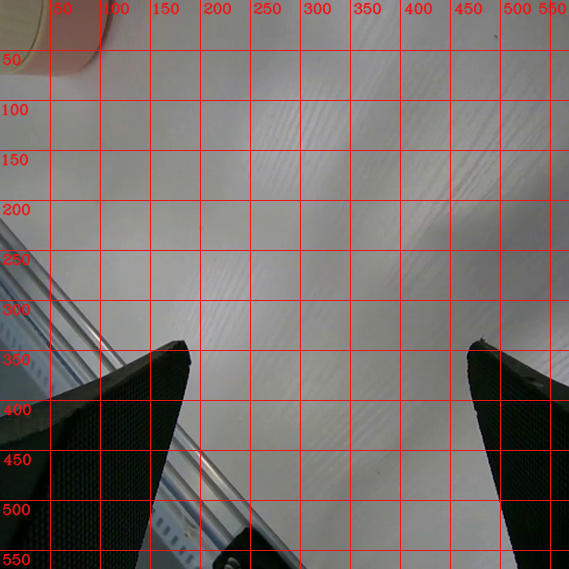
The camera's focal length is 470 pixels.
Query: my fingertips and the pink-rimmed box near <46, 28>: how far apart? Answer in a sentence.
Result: The gap from the gripper tips to the pink-rimmed box near <46, 28> is around 9.6 inches.
